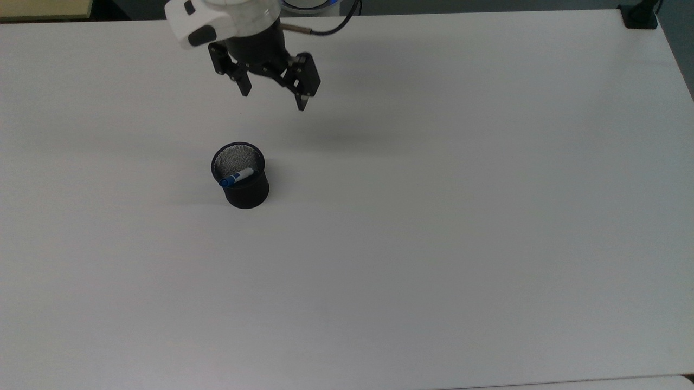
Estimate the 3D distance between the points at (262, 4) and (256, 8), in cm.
0.8
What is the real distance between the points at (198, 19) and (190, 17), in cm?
1.1
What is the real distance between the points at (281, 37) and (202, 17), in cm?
11.0
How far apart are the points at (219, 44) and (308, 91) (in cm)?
13.3
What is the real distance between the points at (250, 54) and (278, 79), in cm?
6.7
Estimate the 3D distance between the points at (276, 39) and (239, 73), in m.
0.098
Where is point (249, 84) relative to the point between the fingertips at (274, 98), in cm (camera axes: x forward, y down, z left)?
0.3, -2.2, 3.9
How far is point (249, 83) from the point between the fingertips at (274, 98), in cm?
4.5
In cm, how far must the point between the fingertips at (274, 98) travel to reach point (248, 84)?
4.5
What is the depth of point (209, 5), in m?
0.526
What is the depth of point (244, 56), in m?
0.596
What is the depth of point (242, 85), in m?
0.712
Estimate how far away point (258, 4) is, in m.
0.527
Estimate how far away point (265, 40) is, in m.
0.580
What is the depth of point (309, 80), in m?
0.645
